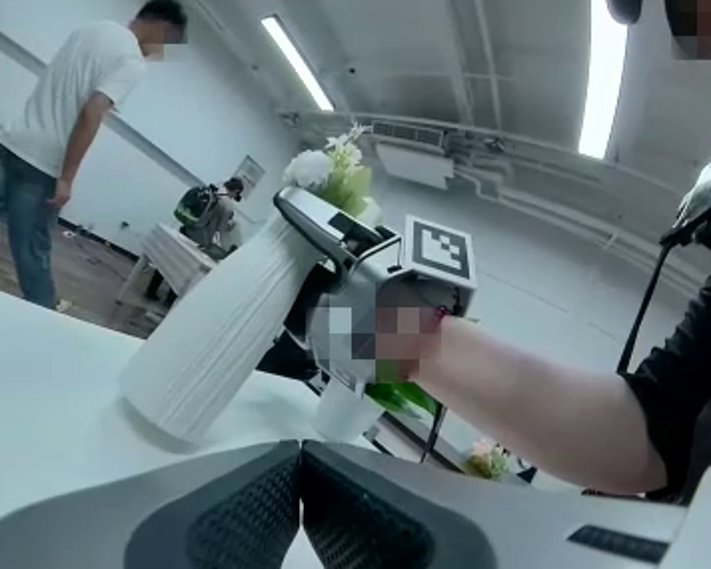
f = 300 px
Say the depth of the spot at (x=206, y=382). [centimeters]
Approximately 22 cm.
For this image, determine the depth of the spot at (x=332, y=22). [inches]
It's roughly 107 in from the lens.
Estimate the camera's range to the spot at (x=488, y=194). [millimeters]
3133 mm.
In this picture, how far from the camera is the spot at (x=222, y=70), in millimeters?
I'd estimate 3361 mm.
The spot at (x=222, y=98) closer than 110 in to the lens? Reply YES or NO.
NO
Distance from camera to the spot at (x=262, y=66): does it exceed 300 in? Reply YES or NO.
NO
